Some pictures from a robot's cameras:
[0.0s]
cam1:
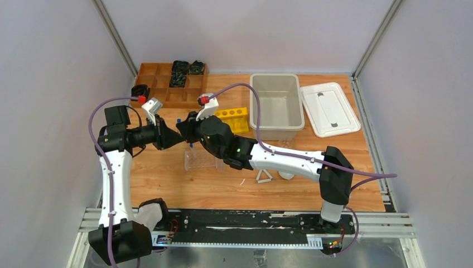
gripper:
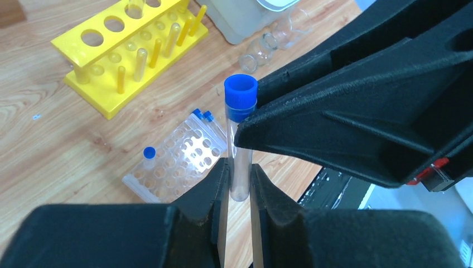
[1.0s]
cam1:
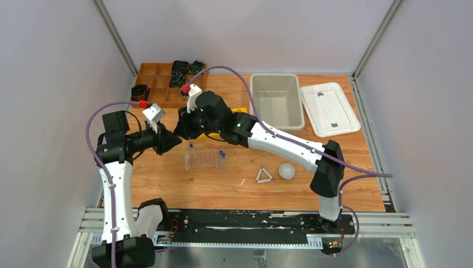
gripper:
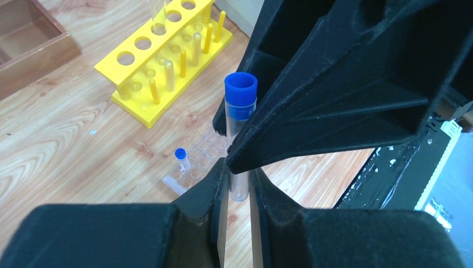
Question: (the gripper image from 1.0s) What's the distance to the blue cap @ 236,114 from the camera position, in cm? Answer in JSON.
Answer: {"answer_cm": 9.5}

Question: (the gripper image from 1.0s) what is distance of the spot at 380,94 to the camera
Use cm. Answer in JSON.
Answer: {"answer_cm": 8.3}

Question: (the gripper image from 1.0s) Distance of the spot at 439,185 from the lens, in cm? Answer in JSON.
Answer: {"answer_cm": 46.9}

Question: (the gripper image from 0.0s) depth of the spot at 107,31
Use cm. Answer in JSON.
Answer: {"answer_cm": 27.6}

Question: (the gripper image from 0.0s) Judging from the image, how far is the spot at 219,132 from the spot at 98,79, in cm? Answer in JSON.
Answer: {"answer_cm": 19.2}

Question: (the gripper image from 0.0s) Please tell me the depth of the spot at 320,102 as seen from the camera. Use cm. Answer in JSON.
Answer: {"answer_cm": 8.8}

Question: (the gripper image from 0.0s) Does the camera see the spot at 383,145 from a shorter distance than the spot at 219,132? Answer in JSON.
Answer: {"answer": true}

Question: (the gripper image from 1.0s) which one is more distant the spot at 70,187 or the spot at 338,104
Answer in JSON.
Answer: {"answer": "spot at 70,187"}

